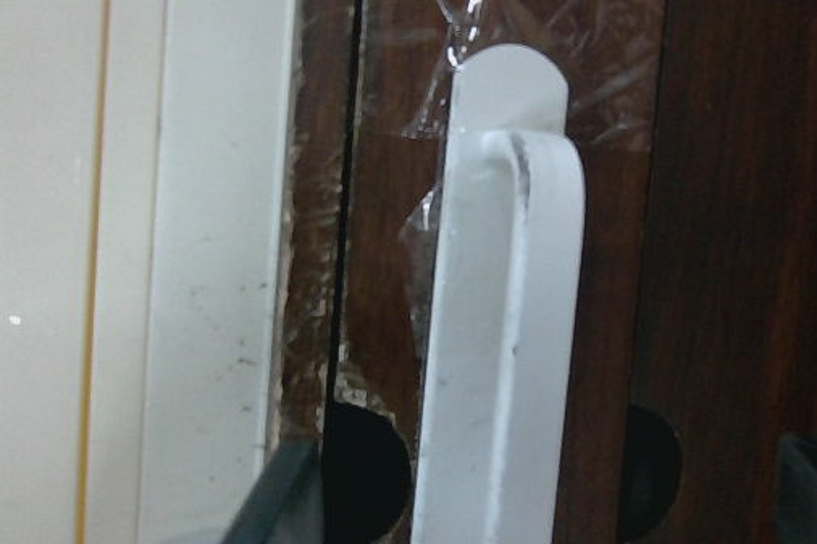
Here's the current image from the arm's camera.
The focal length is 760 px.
sideways alignment to the handle at (469, 472): left by 0.018 metres
viewer distance to the handle at (469, 472): 0.188 metres
